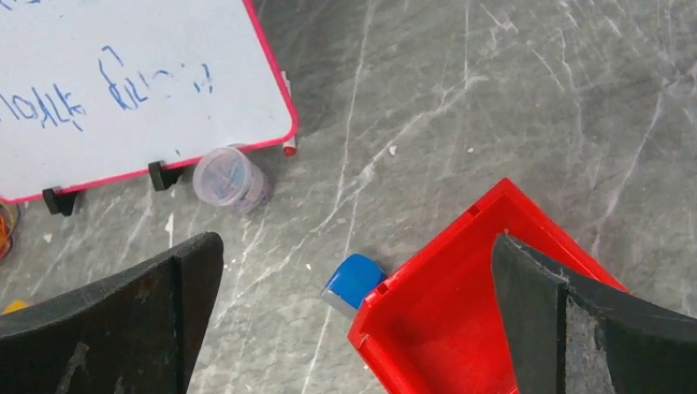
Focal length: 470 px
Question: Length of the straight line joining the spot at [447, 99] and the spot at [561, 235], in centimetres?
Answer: ~19.9 centimetres.

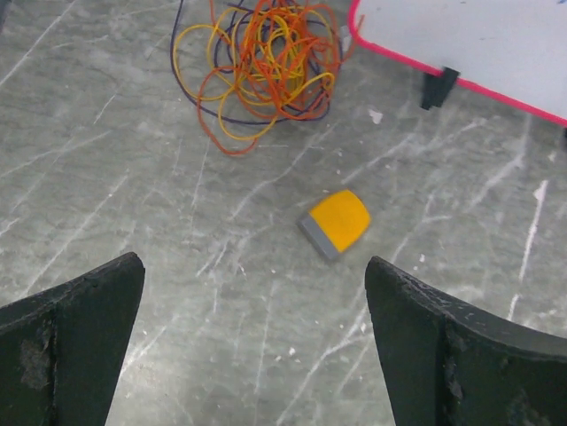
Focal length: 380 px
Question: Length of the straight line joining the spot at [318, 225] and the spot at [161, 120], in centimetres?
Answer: ~16.0 centimetres.

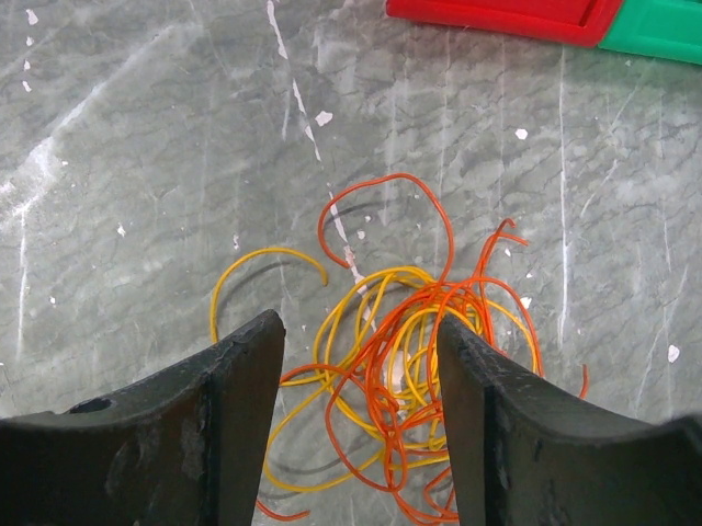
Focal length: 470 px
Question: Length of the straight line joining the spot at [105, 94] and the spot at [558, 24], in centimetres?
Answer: ~22.0 centimetres.

